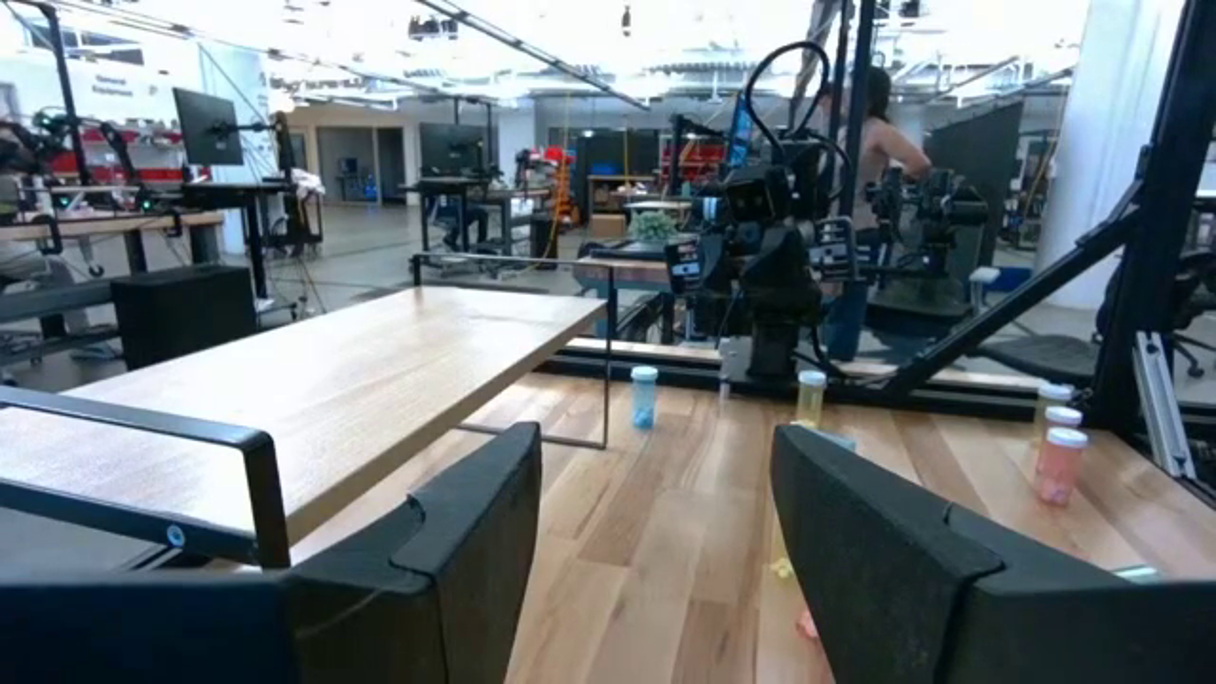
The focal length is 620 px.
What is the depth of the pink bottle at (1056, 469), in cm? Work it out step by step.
True size ≈ 6.6 cm
Endpoints: (1048, 503), (1068, 428)
Apparent size = √((1068 - 1048)² + (503 - 428)²) = 78 px
Depth = focal length · true size / apparent size = 620 · 6.6 / 78 = 52.5 cm
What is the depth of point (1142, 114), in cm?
348.0
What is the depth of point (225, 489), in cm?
21.9
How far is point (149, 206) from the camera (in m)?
2.991
